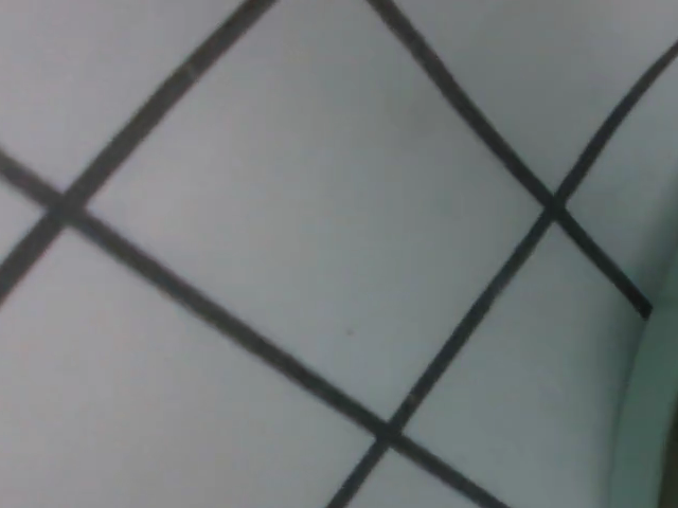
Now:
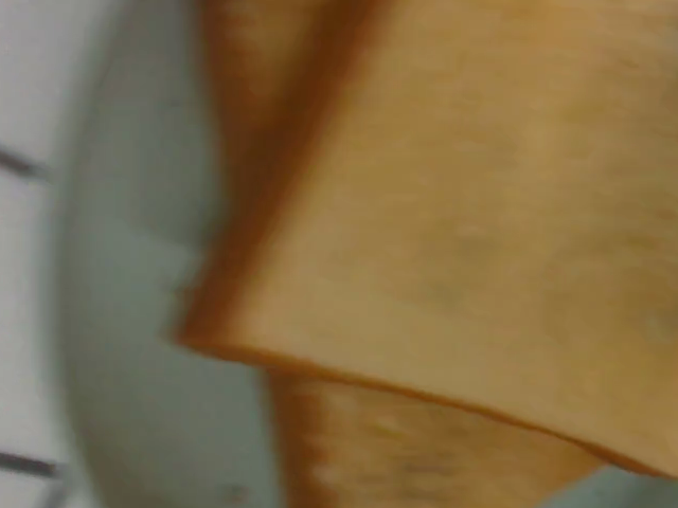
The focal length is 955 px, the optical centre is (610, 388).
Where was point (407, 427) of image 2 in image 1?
out of view
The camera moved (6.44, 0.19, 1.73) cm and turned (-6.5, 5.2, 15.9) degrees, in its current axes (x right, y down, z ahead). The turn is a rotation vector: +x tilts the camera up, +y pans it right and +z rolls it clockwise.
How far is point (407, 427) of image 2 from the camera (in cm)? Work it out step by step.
Same point in image 1: out of view, so can't triangulate
Depth by eye ≈ 16.5 cm
